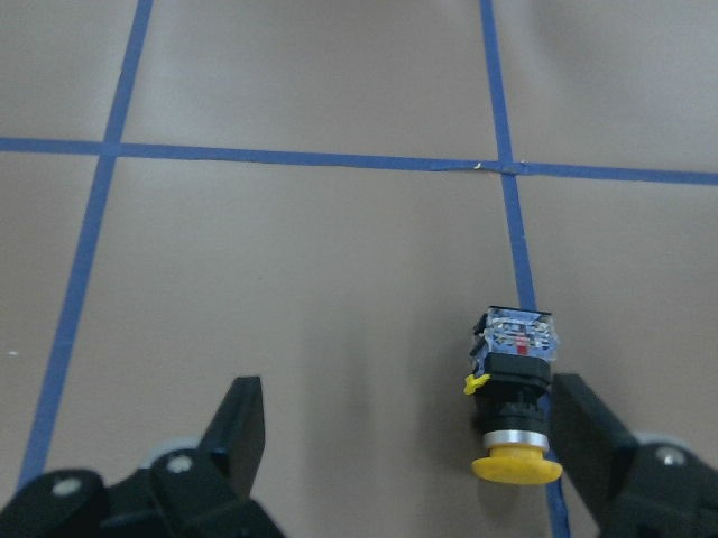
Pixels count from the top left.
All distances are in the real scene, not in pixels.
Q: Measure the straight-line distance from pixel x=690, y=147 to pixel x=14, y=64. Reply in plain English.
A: roughly 17.7 inches
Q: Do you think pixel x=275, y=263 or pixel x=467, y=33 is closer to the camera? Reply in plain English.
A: Pixel x=275, y=263 is the nearer one.
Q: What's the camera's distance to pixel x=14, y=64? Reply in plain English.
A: 12.9 inches.
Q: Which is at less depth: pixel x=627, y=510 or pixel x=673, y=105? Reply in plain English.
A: Pixel x=627, y=510, I think.
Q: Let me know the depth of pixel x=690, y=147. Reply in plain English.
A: I'd estimate 14.3 inches.
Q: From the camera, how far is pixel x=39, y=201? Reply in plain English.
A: It's roughly 11.3 inches from the lens.
